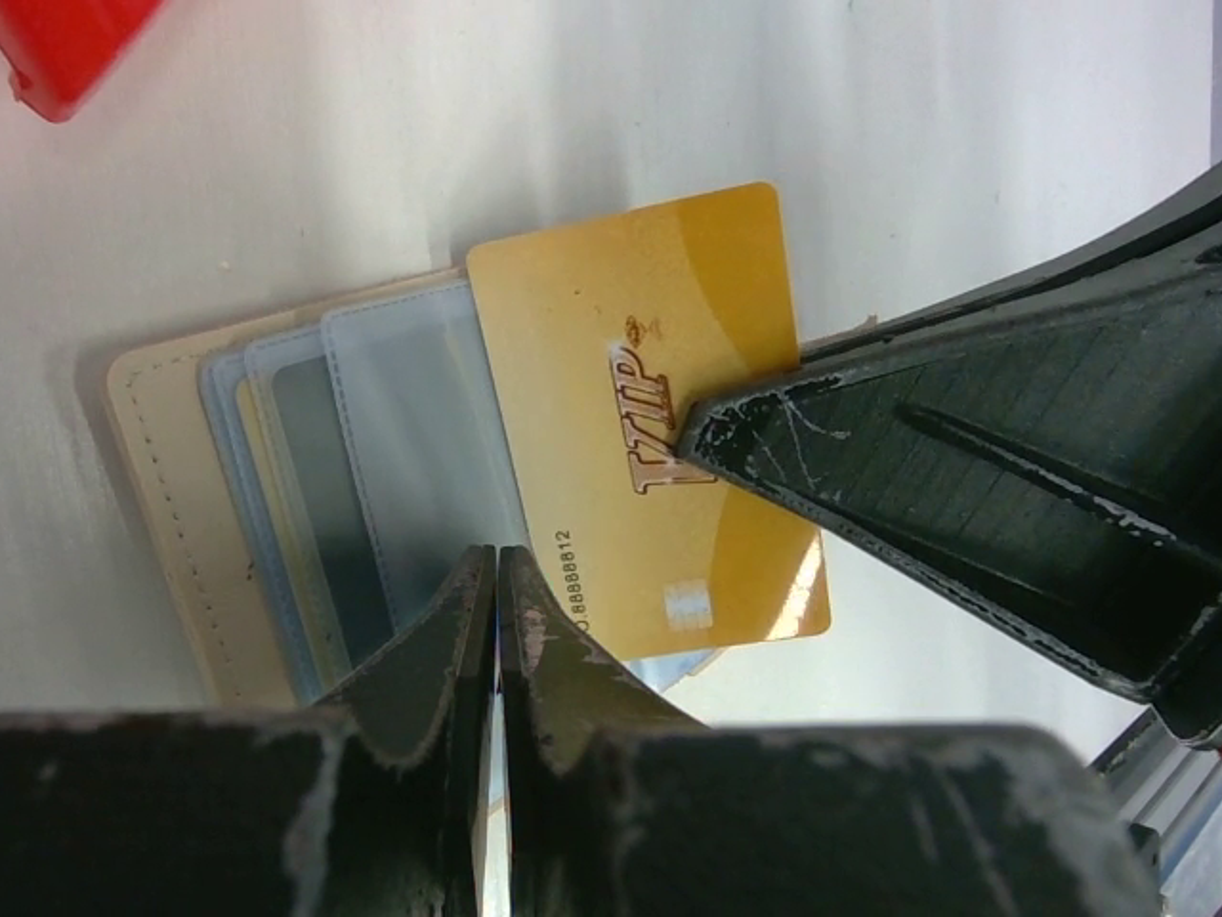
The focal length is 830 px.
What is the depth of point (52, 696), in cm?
11.7
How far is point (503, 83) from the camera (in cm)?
16.1
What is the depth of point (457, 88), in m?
0.15
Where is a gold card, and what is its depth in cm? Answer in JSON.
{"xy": [631, 300], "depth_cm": 14.0}
